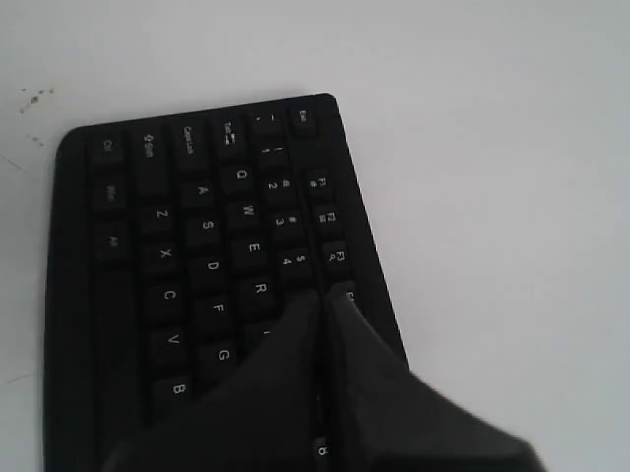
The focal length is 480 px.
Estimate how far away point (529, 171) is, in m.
0.272
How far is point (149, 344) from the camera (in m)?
0.198
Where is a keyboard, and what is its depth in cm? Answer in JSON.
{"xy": [198, 218], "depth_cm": 22.1}
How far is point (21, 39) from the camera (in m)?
0.275
